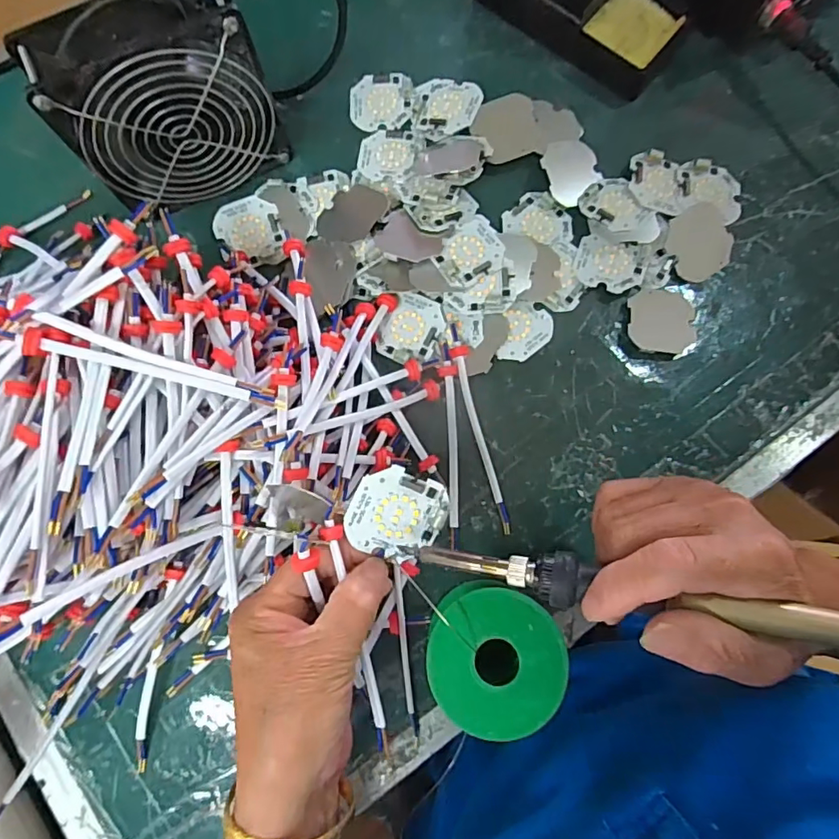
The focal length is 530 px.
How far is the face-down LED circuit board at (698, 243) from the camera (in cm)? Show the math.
Edges: (683, 212), (714, 274)
True size ≈ 4.8 cm
Size in the image = √((714 - 683)² + (274 - 212)²) = 69 px
Distance from the camera = focal length × true size / size in the image = 530 × 4.8 / 69 = 36.9 cm
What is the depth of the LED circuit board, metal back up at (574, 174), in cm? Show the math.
Edges: (553, 142), (575, 206)
True size ≈ 4.8 cm
Size in the image = √((575 - 553)² + (206 - 142)²) = 68 px
Distance from the camera = focal length × true size / size in the image = 530 × 4.8 / 68 = 37.4 cm
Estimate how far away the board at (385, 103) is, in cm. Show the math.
Edges: (349, 102), (411, 102)
True size ≈ 4.7 cm
Size in the image = 411 - 349 = 62 px
Distance from the camera = focal length × true size / size in the image = 530 × 4.7 / 62 = 40.2 cm
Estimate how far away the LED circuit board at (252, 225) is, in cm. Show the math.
Edges: (212, 231), (283, 231)
True size ≈ 5.1 cm
Size in the image = 283 - 212 = 71 px
Distance from the camera = focal length × true size / size in the image = 530 × 5.1 / 71 = 38.1 cm
